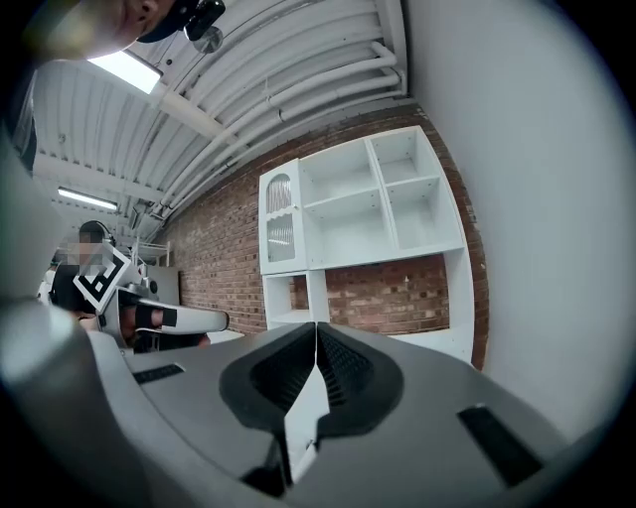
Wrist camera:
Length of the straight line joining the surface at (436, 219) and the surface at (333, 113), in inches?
48.1 in
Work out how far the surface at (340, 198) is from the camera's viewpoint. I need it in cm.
69.2 cm
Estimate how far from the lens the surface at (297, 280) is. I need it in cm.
105.6 cm
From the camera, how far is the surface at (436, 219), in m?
0.647 m
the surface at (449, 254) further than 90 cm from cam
nope
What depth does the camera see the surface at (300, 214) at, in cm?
73.3 cm
